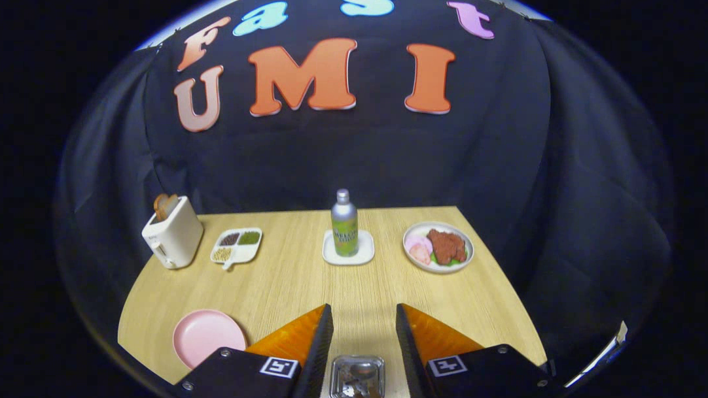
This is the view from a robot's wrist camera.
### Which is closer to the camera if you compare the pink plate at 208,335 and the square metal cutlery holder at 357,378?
The square metal cutlery holder.

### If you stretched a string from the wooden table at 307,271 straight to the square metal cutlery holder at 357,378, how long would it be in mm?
329 mm.

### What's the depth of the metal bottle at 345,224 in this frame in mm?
486 mm.

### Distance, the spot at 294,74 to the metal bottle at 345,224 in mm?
573 mm.

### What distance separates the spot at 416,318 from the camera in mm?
103 mm.

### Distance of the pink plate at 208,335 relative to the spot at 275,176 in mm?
670 mm.

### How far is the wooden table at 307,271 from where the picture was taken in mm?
508 mm.

